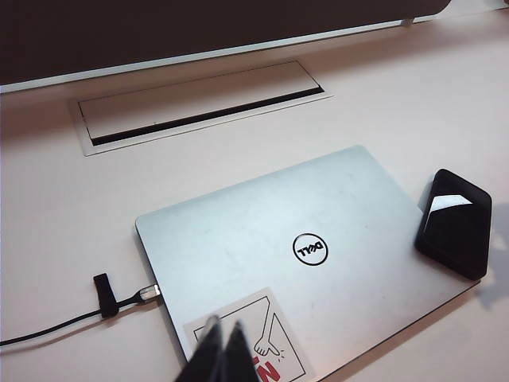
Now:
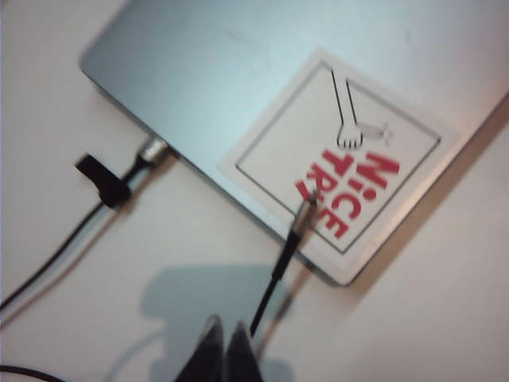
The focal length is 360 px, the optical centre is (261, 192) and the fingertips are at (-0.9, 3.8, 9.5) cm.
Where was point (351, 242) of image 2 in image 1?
out of view
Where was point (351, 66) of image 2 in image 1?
[279, 307]
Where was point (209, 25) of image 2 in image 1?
[219, 241]
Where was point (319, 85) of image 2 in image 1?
[259, 308]
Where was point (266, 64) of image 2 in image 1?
[238, 280]
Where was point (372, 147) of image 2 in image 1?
[271, 359]
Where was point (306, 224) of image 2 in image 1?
out of view
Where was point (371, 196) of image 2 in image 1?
out of view
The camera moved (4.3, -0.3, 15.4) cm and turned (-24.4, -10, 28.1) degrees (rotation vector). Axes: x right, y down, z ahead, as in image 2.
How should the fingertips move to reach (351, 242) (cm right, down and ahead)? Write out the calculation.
Match in image 1: out of view, so can't triangulate
Depth by eye ≈ 18.0 cm
Right of the camera = (x - centre x) * depth / focal length = (351 - 261) * 18.0 / 360 = 4.5 cm
Down from the camera = (y - centre y) * depth / focal length = (242 - 192) * 18.0 / 360 = 2.5 cm
Offset = (right, down, depth) - fingertips = (4.5, 2.5, 18.0) - (-0.9, 3.8, 9.5) = (5.4, -1.3, 8.5) cm
Would the fingertips close on that exact spot? no
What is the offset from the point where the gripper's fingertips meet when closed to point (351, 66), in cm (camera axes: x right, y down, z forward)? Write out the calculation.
Match in image 1: (279, 307)
Lens distortion: small
Without the rotation = (279, 307) rotated by (24.4, 10, -28.1) degrees = (355, 119)
Parallax in y = 119 - 66 = 53 px
Pixels from centre = 119 - 192 = -73 px
Depth = (focal length * move down - pixels from centre * move ahead) / parallax = (360 * (-0.3) - (-73) * 15.4) / 53 = (-108 - (-1124.2)) / 53 = 1016.2 / 53 = 19.2 cm
Right of the camera = (x - centre x) * depth / focal length = (351 - 261) * 19.2 / 360 = 4.8 cm
Down from the camera = (y - centre y) * depth / focal length = (66 - 192) * 19.2 / 360 = -6.7 cm
Offset = (right, down, depth) - fingertips = (4.8, -6.7, 19.2) - (-0.9, 3.8, 9.5) = (5.7, -10.5, 9.7) cm
Would the fingertips close on that exact spot? no
